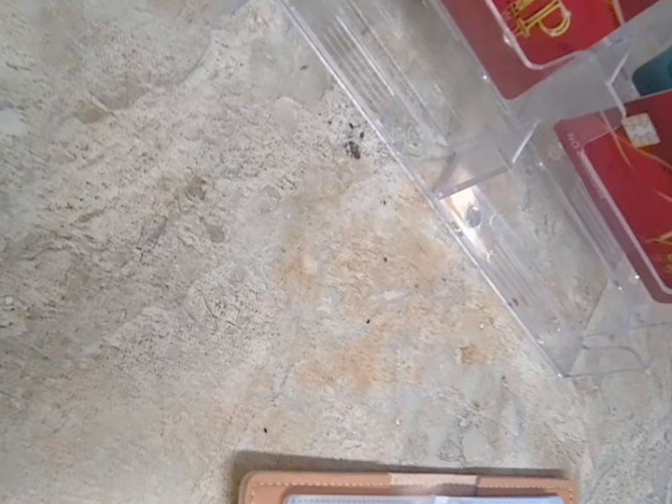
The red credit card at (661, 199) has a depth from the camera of 9.5 in.
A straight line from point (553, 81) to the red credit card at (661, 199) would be 2.3 in long.
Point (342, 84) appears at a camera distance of 8.6 in.
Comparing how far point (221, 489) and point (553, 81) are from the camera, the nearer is point (221, 489).
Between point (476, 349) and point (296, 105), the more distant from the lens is point (476, 349).
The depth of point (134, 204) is 6.6 in.
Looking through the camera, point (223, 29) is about 7.6 in away.
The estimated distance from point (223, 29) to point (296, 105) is 1.2 in.
